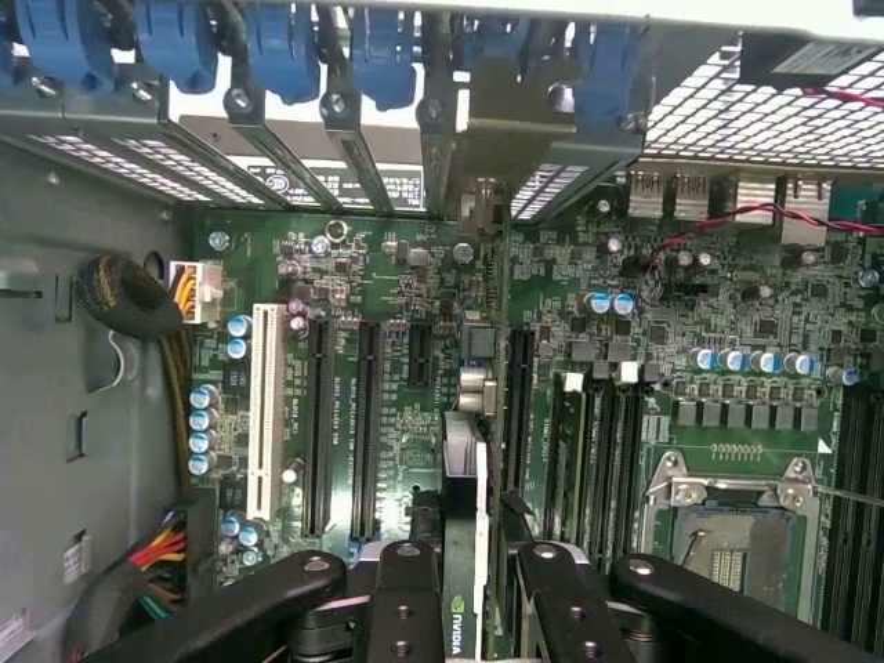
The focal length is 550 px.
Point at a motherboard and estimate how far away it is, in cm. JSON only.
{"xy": [655, 390], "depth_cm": 22.8}
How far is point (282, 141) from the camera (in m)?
0.129
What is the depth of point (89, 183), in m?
0.164
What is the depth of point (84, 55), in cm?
10.1
